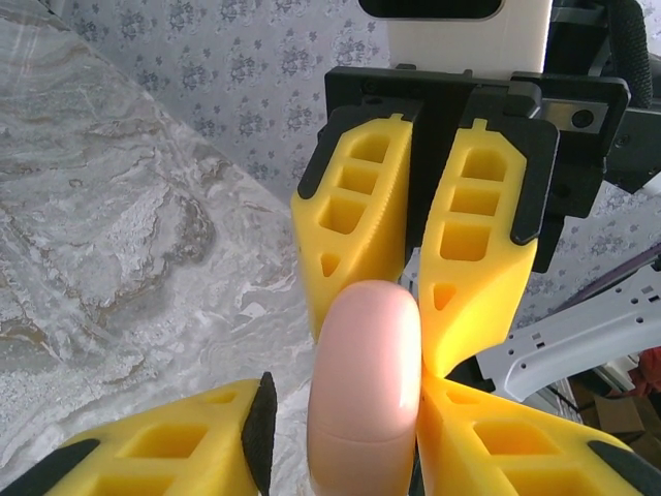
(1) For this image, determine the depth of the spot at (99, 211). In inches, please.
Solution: 16.7 in
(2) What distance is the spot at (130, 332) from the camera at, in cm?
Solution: 36.7 cm
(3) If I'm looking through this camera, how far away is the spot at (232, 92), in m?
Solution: 0.660 m
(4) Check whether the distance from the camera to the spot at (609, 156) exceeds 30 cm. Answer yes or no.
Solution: no
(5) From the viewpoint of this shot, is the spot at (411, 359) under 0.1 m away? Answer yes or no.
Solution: yes
